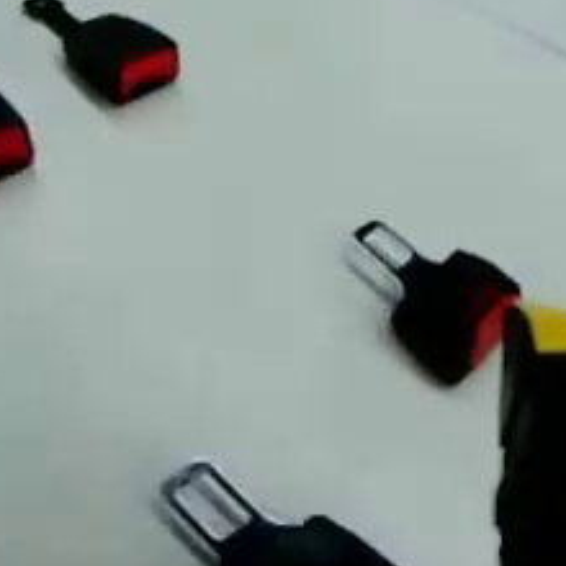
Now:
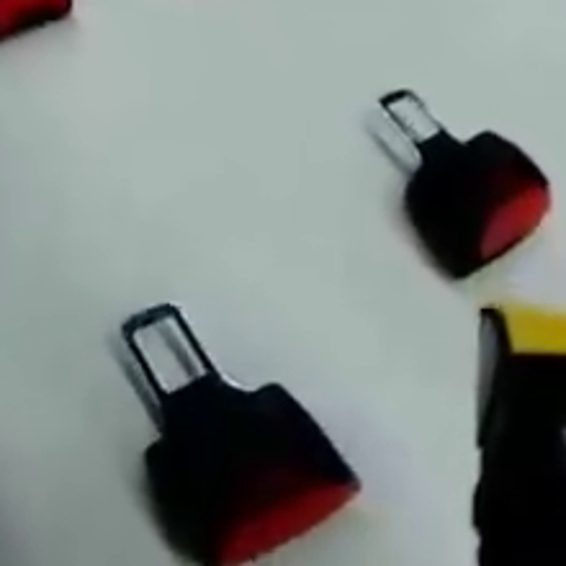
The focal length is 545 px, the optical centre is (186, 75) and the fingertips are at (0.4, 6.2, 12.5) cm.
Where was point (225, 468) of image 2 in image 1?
out of view
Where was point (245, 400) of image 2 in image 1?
[295, 533]
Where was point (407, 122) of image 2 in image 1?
[383, 251]
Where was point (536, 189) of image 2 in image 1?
[511, 296]
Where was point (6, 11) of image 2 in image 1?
out of view
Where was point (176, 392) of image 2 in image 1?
[227, 540]
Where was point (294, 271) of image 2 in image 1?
[303, 408]
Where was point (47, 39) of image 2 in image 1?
[13, 193]
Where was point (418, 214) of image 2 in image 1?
[405, 336]
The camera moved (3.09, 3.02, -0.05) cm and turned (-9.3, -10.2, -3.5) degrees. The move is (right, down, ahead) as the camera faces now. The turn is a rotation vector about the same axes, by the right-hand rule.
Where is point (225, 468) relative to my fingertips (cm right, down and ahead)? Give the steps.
In image 1: out of view, so can't triangulate
Estimated depth ≈ 11.4 cm
Right of the camera ≈ 1.0 cm
Down from the camera ≈ 10.2 cm
Offset = (right, down, depth) − fingertips = (1.0, 10.2, 11.4) − (0.4, 6.2, 12.5) = (0.6, 4.0, -1.1) cm
Would closing now pinch that exact spot? no
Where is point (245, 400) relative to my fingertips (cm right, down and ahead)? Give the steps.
In image 1: (295, 533)
Lens distortion: too large to triangulate
Estimated depth ≈ 13.3 cm
Right of the camera ≈ 1.7 cm
Down from the camera ≈ 9.1 cm
Offset = (right, down, depth) − fingertips = (1.7, 9.1, 13.3) − (0.4, 6.2, 12.5) = (1.3, 2.9, 0.8) cm
Would closing now pinch that exact spot? no
